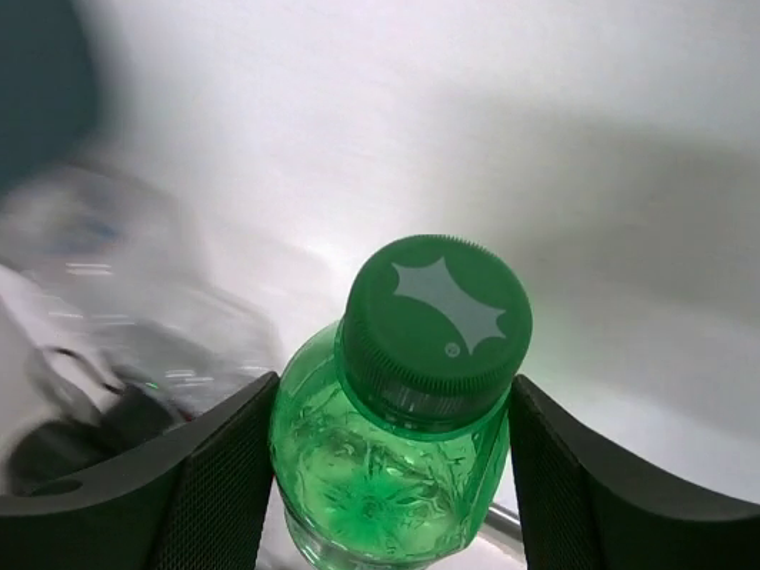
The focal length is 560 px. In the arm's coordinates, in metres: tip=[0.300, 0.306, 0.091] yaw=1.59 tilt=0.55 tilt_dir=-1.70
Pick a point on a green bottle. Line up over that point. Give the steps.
Green bottle: pixel (385, 472)
Going straight down, the gripper lands at: (519, 233)
Error right in the picture ≈ 0.019 m, after correcting for the viewing angle (in raw pixels, the point is left of the landing spot)
Error up in the picture ≈ 0.022 m, after correcting for the viewing angle (in raw pixels, the point is below the landing spot)
Picture right, in the arm's axes = (cos(yaw), sin(yaw)) = (cos(1.59), sin(1.59)) = (-0.019, 1.000)
Picture up, in the arm's axes = (-sin(yaw), cos(yaw)) = (-1.000, -0.019)
Move = error right × picture right + error up × picture up = 0.019 × (-0.019, 1.000) + 0.022 × (-1.000, -0.019) = (-0.022, 0.019) m
Goal = tip + move = (0.300, 0.306) + (-0.022, 0.019) = (0.278, 0.325) m
Length of the move = √((-0.022)² + 0.019²) = 0.029 m
Lined up already (within 0.02 m)? 0.029 ≥ 0.02, so no
